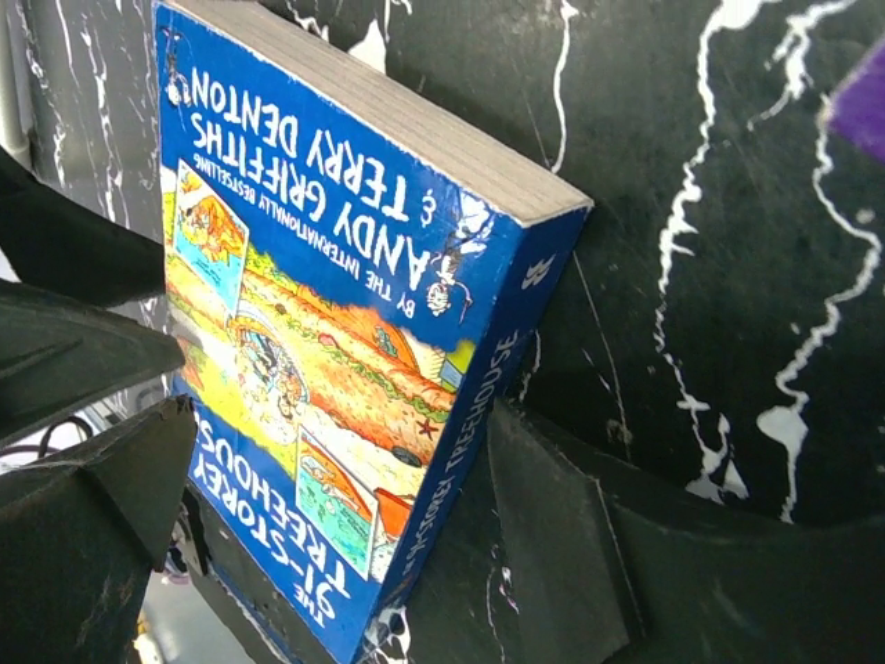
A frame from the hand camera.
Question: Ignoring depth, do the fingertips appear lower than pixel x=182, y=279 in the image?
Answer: yes

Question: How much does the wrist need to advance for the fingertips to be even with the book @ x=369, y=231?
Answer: 2.0 cm

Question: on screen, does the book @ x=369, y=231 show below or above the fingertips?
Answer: above

